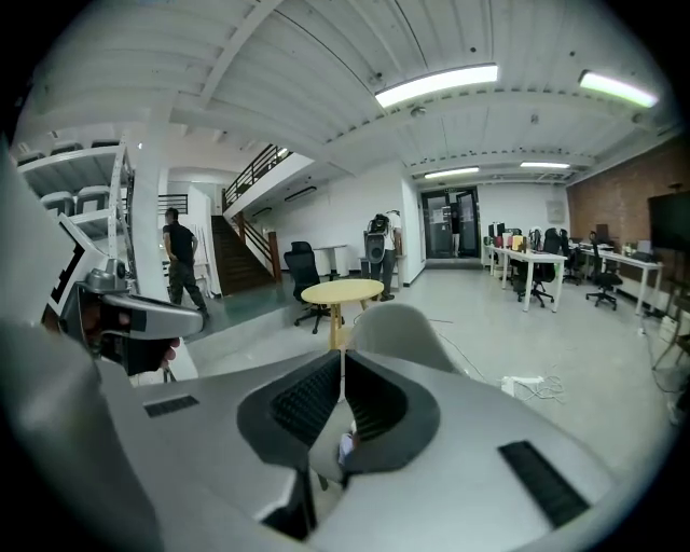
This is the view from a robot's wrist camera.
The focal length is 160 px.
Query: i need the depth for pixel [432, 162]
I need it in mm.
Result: Around 3101 mm
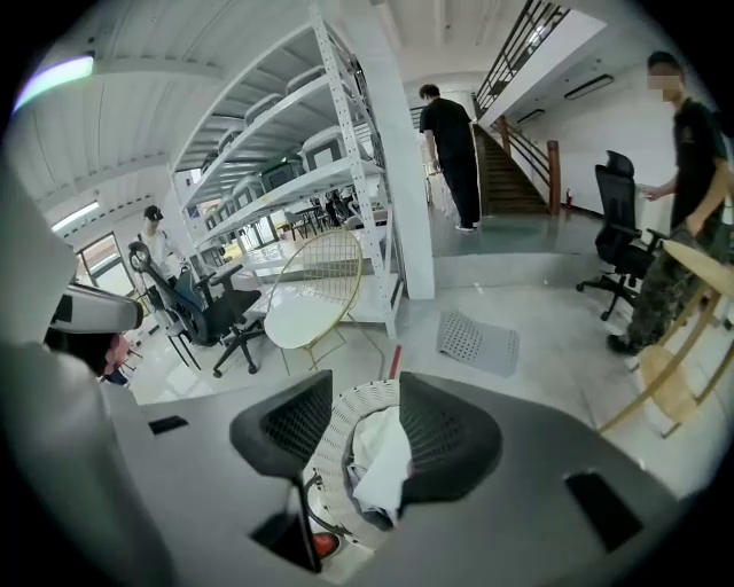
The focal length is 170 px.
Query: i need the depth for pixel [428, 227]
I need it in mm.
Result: Around 1106 mm
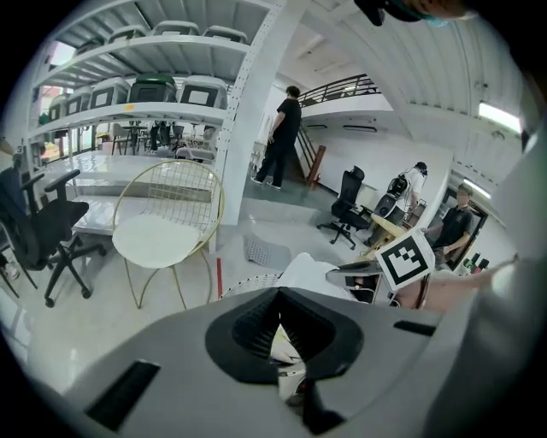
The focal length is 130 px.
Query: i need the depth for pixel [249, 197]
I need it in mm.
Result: Around 1577 mm
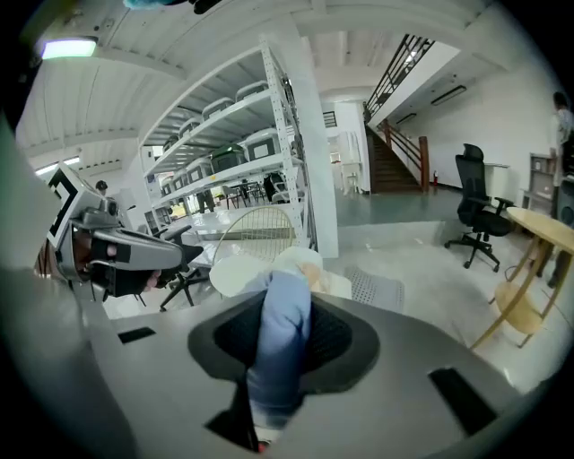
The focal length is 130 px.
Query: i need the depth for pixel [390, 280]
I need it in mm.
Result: Around 920 mm
